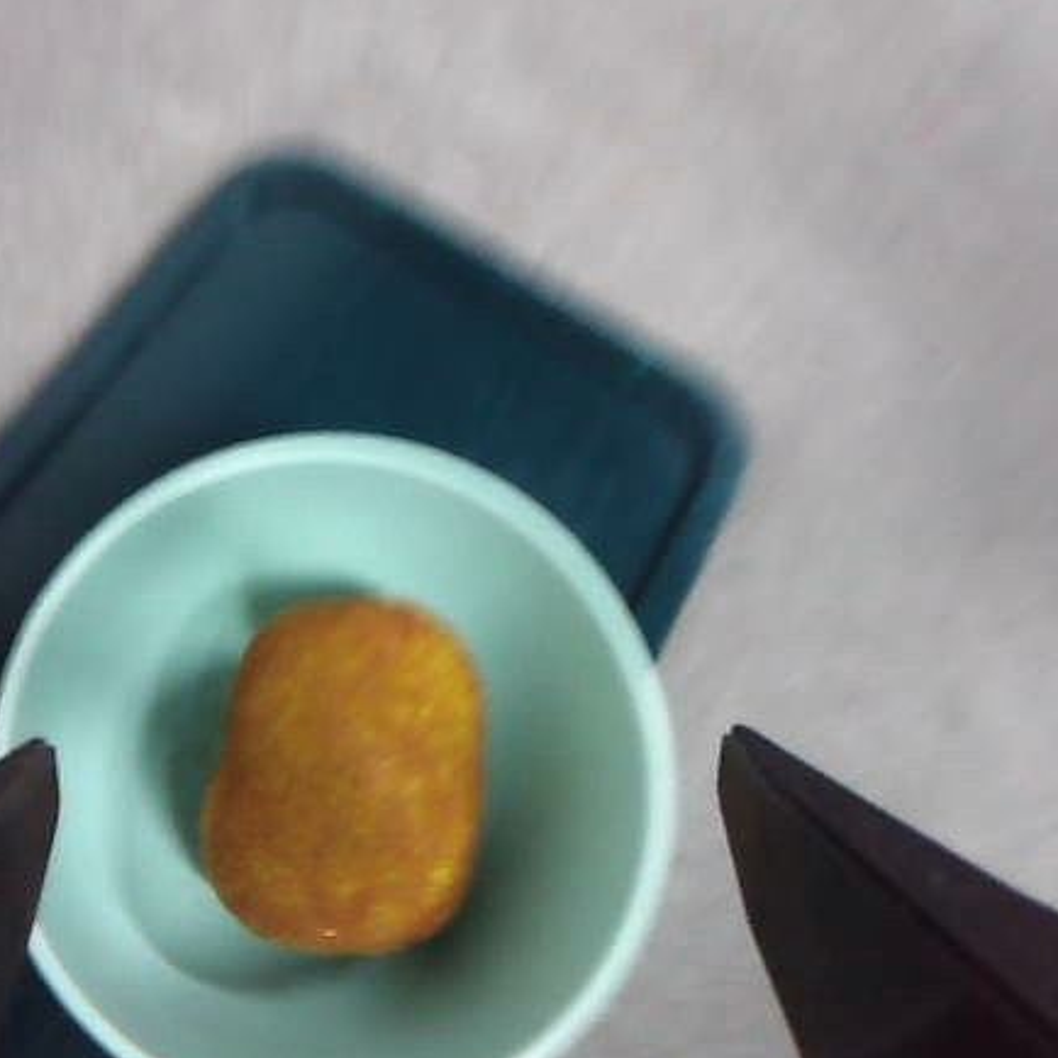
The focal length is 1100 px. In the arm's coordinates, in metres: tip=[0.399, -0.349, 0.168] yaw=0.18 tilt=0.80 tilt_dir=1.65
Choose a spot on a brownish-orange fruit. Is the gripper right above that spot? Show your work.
Brownish-orange fruit: pixel (340, 771)
Going straight down, the gripper lands at: (353, 865)
Gap right in the picture ≈ -0.003 m
Gap up in the picture ≈ 0.017 m
Picture right, in the arm's axes = (cos(yaw), sin(yaw)) = (cos(0.18), sin(0.18)) = (0.984, 0.179)
Picture up, in the arm's axes = (-sin(yaw), cos(yaw)) = (-0.179, 0.984)
Move = gap right × picture right + gap up × picture up = -0.003 × (0.984, 0.179) + 0.017 × (-0.179, 0.984) = (-0.006, 0.016) m
New position = tip + move = (0.399, -0.349) + (-0.006, 0.016) = (0.393, -0.333) m
Length of the move = √((-0.006)² + 0.016²) = 0.017 m
Lined up (within 0.02 m)? 0.017 < 0.02, so yes
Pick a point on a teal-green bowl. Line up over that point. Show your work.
Teal-green bowl: pixel (569, 647)
Going straight down, the gripper lands at: (353, 865)
Gap right in the picture ≈ 0.045 m
Gap up in the picture ≈ 0.045 m
Picture right, in the arm's axes = (cos(yaw), sin(yaw)) = (cos(0.18), sin(0.18)) = (0.984, 0.179)
Picture up, in the arm's axes = (-sin(yaw), cos(yaw)) = (-0.179, 0.984)
Move = gap right × picture right + gap up × picture up = 0.045 × (0.984, 0.179) + 0.045 × (-0.179, 0.984) = (0.036, 0.052) m
New position = tip + move = (0.399, -0.349) + (0.036, 0.052) = (0.435, -0.297) m
Length of the move = √(0.036² + 0.052²) = 0.063 m
Lined up before moving (within 0.02 m)? 0.063 ≥ 0.02, so no
